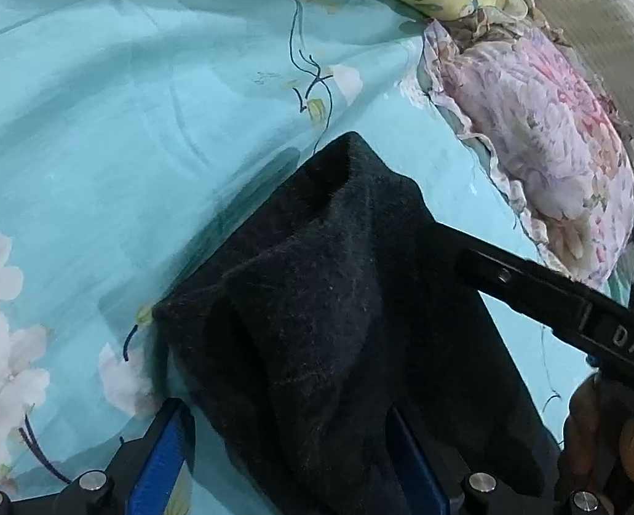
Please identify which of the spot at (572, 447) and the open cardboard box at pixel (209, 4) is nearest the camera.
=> I don't see any open cardboard box in this image.
Please tell me the depth of the pink floral pillow at pixel (542, 139) as seen from the camera.
=> 36.4 centimeters
Could you work out the distance between the spot at (273, 353) and the spot at (217, 433)?
=> 3.8 centimeters
Tell me the distance from the viewpoint to the turquoise flowered bed sheet at pixel (49, 139).
=> 9.6 centimeters
